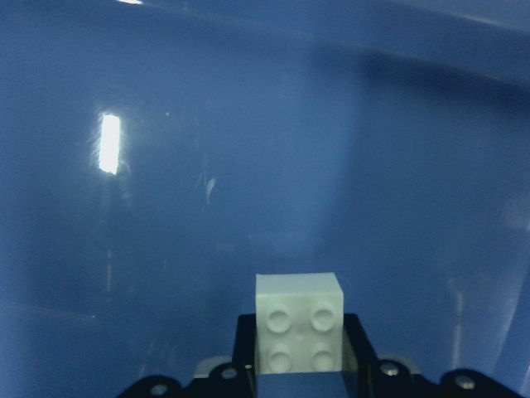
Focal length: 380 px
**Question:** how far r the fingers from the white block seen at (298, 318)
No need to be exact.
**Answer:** 3 centimetres

